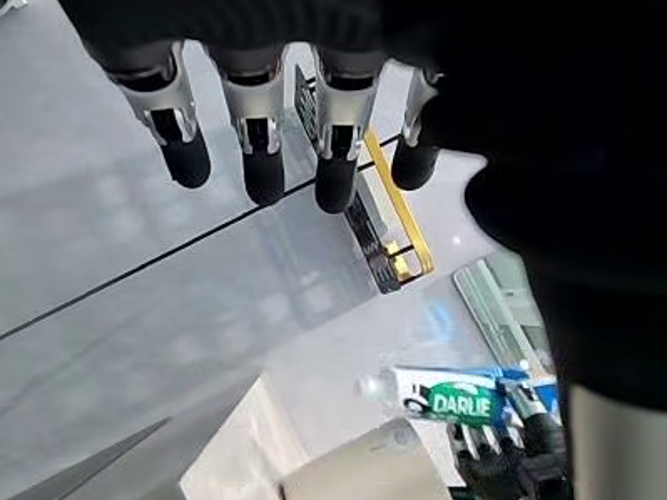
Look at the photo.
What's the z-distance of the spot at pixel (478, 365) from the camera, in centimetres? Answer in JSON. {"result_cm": 69.8}
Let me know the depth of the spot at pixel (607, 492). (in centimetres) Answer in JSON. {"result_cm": 9.2}
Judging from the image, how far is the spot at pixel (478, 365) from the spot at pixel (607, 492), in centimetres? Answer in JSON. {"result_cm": 63.3}
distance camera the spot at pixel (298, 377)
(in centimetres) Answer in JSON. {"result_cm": 67.2}
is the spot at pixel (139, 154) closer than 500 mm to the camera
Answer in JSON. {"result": false}
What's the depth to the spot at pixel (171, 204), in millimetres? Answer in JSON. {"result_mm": 678}
